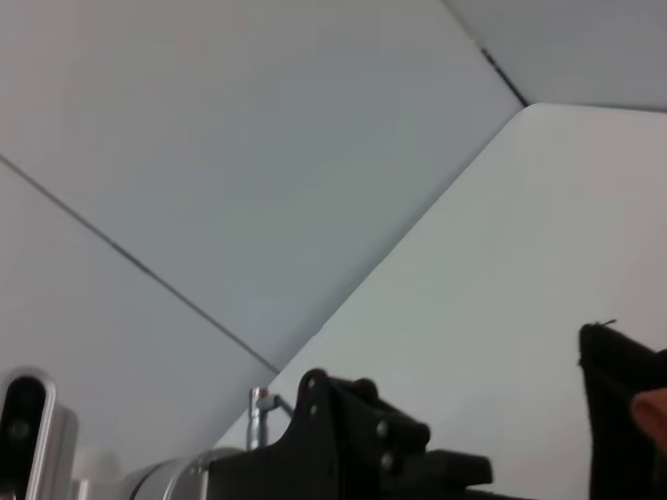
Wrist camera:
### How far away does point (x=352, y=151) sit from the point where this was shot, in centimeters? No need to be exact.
Looks like 71 centimeters.

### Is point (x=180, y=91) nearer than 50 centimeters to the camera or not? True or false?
False.

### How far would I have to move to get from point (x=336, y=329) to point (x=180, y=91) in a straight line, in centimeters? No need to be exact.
Looks like 28 centimeters.

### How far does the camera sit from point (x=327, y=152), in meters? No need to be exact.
It's roughly 0.70 meters from the lens.

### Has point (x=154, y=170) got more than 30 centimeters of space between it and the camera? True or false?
True.

